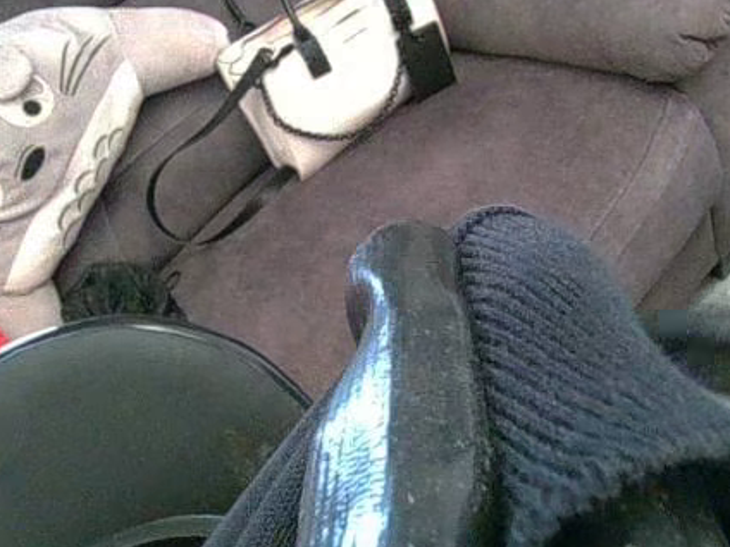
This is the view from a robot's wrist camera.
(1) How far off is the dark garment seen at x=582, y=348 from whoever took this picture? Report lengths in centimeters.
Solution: 6.5 centimeters or so.
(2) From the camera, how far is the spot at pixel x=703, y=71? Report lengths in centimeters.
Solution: 77.1 centimeters or so.
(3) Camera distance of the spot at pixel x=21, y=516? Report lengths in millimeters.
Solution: Roughly 421 millimeters.
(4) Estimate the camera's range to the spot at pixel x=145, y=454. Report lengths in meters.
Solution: I'd estimate 0.434 meters.
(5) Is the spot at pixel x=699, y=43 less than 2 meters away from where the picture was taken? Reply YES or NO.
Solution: YES
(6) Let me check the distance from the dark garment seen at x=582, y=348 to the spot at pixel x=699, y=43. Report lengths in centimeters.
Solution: That's roughly 76.8 centimeters.
